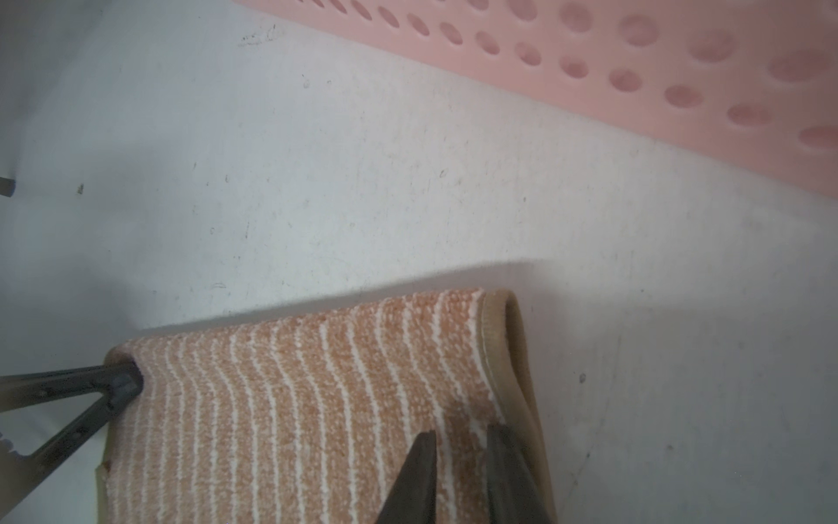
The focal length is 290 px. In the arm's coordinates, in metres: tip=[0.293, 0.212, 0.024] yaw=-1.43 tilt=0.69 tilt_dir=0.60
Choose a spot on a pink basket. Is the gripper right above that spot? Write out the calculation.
Pink basket: at (711, 75)
Going straight down, the gripper lands at: (441, 437)
Gap right in the image ≈ 0.069 m
Gap up in the image ≈ 0.085 m
Image right, in the arm's axes = (cos(yaw), sin(yaw)) = (cos(-1.43), sin(-1.43)) = (0.140, -0.990)
Image up, in the arm's axes = (-sin(yaw), cos(yaw)) = (0.990, 0.140)
Move = gap right * image right + gap up * image up = 0.069 * (0.140, -0.990) + 0.085 * (0.990, 0.140) = (0.094, -0.056) m
Goal = tip + move = (0.293, 0.212) + (0.094, -0.056) = (0.387, 0.156) m
Distance to move = sqrt(0.094^2 + (-0.056)^2) = 0.109 m
Lined up (within 0.02 m)? 0.109 >= 0.02, so no
